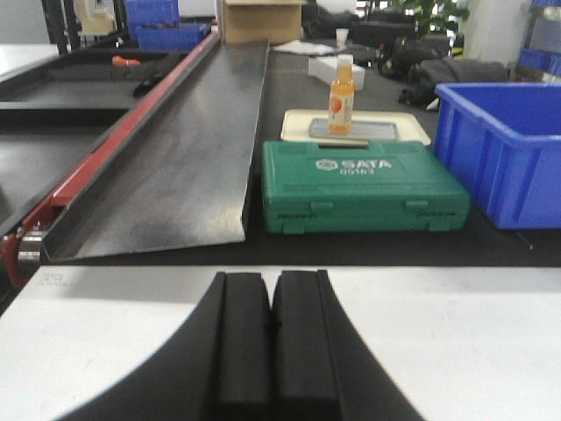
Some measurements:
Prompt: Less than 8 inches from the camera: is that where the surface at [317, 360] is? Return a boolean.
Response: True

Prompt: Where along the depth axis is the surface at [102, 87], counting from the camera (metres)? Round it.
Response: Approx. 2.12 metres

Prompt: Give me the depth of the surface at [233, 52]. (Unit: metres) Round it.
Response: Approx. 2.22 metres

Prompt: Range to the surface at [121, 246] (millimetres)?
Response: Approx. 654 millimetres

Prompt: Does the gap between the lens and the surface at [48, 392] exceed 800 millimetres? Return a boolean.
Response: False

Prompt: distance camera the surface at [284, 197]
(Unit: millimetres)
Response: Approx. 706 millimetres

